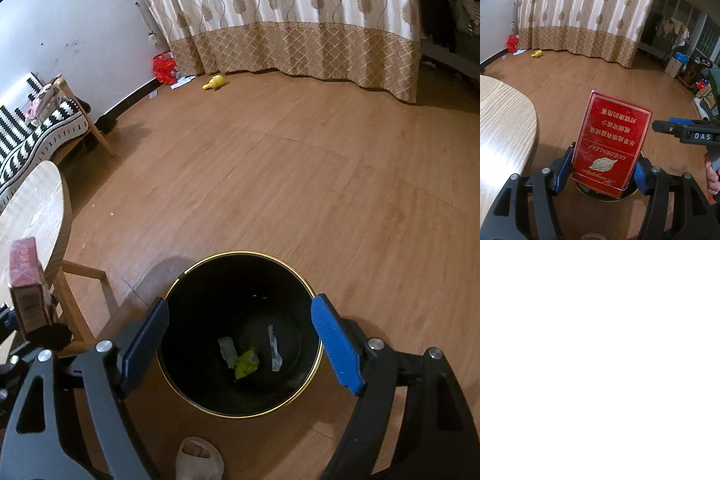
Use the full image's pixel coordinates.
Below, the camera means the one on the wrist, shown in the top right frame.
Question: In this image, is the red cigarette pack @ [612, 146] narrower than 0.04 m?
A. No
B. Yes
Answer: A

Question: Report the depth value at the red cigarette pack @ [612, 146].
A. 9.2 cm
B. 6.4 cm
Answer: A

